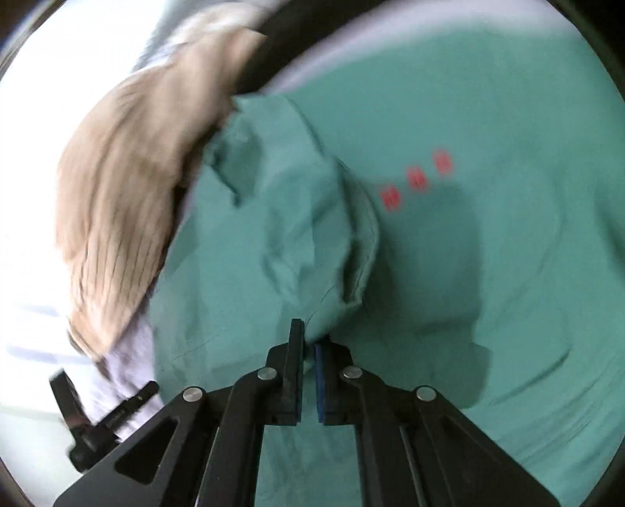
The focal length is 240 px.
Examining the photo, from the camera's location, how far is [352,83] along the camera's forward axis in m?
0.168

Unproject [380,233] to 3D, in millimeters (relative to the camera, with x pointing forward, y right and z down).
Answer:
(144, 43, -21)

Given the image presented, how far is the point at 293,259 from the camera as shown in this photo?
0.162m

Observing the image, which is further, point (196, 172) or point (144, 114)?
point (196, 172)

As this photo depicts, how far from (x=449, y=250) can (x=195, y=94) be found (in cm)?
35.5

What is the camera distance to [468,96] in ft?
0.357

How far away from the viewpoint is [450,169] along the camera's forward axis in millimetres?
120

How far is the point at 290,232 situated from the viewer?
170 mm

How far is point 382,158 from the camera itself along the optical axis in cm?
14.7

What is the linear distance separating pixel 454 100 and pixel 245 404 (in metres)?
0.205

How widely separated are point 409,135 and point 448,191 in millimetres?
49

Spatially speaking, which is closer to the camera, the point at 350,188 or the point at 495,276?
the point at 495,276

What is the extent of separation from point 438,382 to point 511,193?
116 millimetres

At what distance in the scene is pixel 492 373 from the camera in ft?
0.313

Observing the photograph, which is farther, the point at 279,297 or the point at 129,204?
the point at 129,204

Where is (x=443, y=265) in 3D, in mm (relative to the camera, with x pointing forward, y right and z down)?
(121, 75, -1)

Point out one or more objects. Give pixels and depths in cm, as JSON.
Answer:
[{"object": "tan blanket", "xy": [129, 194], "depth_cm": 25.6}, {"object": "green garment", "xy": [488, 273], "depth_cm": 10.7}]

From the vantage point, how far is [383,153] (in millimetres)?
147
